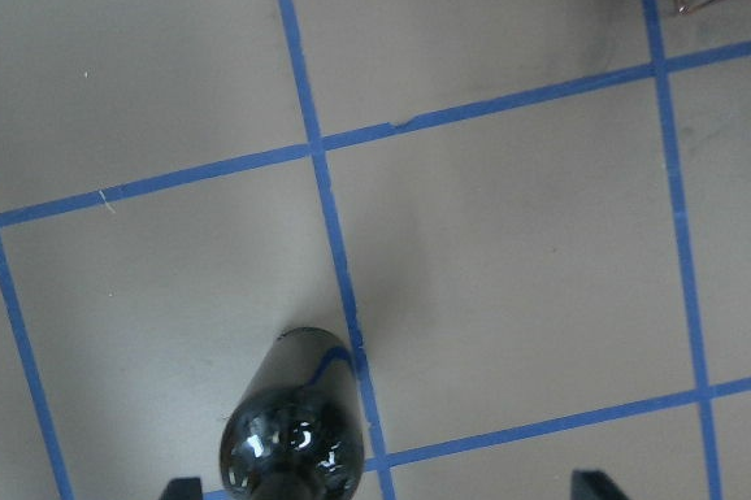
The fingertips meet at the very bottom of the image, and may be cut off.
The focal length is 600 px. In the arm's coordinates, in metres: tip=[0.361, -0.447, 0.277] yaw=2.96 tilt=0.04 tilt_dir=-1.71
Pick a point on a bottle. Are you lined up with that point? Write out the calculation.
Bottle: at (292, 446)
Spot straight below the gripper: (356, 318)
Gap right in the image ≈ -0.035 m
Gap up in the image ≈ -0.033 m
Image right, in the arm's axes = (cos(yaw), sin(yaw)) = (cos(2.96), sin(2.96)) = (-0.984, 0.181)
Image up, in the arm's axes = (-sin(yaw), cos(yaw)) = (-0.181, -0.984)
Move = gap right * image right + gap up * image up = -0.035 * (-0.984, 0.181) + (-0.033) * (-0.181, -0.984) = (0.040, 0.026) m
New position = tip + move = (0.361, -0.447) + (0.040, 0.026) = (0.401, -0.421) m
Distance to move = sqrt(0.040^2 + 0.026^2) = 0.048 m
Lined up (within 0.02 m)? 0.048 >= 0.02, so no
